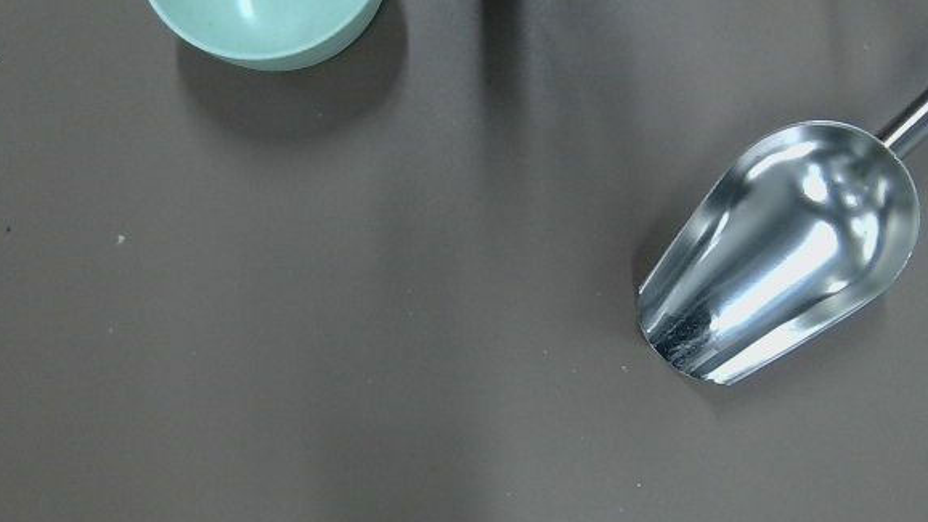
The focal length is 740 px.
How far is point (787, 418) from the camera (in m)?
0.397
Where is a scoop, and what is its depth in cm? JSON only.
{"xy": [805, 232], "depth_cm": 38.2}
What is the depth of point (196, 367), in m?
0.417
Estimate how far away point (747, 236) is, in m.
0.382
